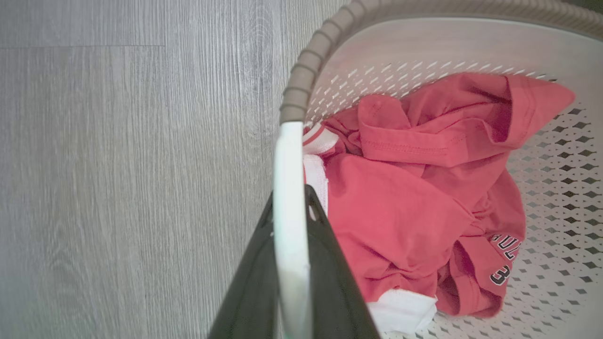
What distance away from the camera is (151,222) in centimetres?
24.0

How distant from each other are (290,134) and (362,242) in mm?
127

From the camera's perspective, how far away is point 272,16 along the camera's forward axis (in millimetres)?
275

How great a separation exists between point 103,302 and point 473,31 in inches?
15.47

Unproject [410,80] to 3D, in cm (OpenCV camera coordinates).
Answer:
(8.7, -6.4, 18.0)

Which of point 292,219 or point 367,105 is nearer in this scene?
point 292,219

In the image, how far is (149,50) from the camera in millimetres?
246

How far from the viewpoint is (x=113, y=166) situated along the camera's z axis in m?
0.235

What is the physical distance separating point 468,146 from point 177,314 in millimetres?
331

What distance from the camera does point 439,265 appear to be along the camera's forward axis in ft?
0.659

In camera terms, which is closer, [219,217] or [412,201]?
[412,201]

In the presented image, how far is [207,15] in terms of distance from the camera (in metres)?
0.259

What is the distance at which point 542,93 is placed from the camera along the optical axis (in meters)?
0.167

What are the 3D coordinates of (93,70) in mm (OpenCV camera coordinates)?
(-218, -95, 234)

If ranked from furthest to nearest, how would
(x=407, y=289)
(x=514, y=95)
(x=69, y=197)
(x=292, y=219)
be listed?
(x=69, y=197), (x=407, y=289), (x=514, y=95), (x=292, y=219)

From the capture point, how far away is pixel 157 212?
0.792ft

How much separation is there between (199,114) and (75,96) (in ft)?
0.411

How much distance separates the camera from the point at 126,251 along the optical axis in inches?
9.21

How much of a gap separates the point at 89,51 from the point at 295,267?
0.314 metres

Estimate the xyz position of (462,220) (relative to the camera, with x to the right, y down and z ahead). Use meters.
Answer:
(0.134, 0.049, 0.185)

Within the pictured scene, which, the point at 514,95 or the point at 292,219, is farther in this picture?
the point at 514,95

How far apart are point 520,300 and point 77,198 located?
447 mm

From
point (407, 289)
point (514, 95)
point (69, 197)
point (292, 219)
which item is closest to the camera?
point (292, 219)
